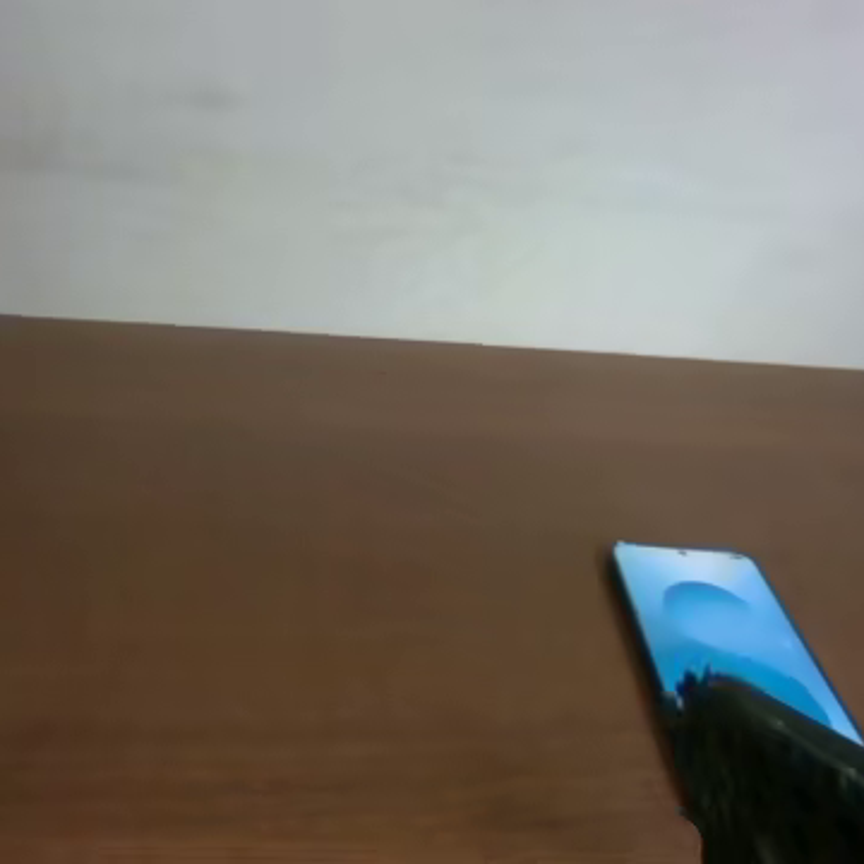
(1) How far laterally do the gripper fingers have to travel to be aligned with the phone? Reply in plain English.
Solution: The side offset from the fingertips to the phone works out to 0.177 m right.
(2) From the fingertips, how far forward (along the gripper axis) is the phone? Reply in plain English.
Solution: In the gripper's forward direction, the gap from the tips to the phone measures 0.210 m.
